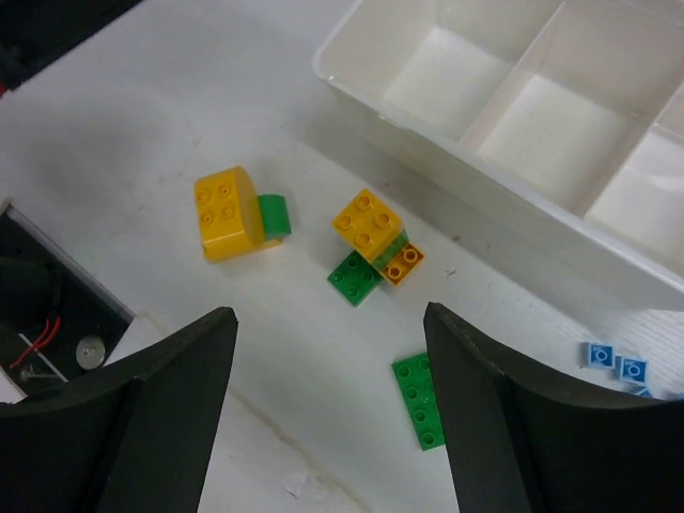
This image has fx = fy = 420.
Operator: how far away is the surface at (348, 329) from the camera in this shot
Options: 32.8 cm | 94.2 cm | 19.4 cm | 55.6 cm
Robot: 32.8 cm
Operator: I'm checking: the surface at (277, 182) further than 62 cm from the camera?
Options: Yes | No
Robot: No
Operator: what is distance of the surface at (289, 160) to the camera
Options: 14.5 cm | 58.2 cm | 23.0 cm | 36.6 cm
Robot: 36.6 cm
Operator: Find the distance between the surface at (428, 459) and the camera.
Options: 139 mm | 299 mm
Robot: 299 mm
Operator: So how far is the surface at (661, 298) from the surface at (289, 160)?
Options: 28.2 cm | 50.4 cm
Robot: 28.2 cm
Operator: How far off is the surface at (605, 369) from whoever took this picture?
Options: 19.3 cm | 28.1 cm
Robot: 28.1 cm
